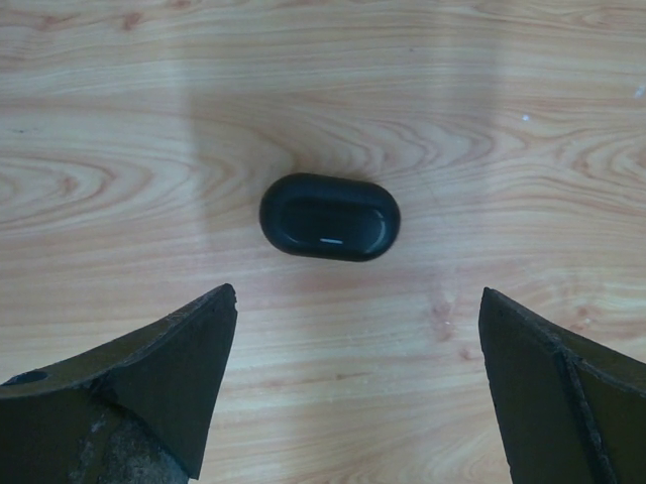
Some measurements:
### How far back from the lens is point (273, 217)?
~7.9 inches

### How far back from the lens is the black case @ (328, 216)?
~7.9 inches

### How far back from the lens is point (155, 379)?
~3.7 inches

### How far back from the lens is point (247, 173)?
~8.4 inches

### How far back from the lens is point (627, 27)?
~8.0 inches

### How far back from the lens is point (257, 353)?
~9.7 inches

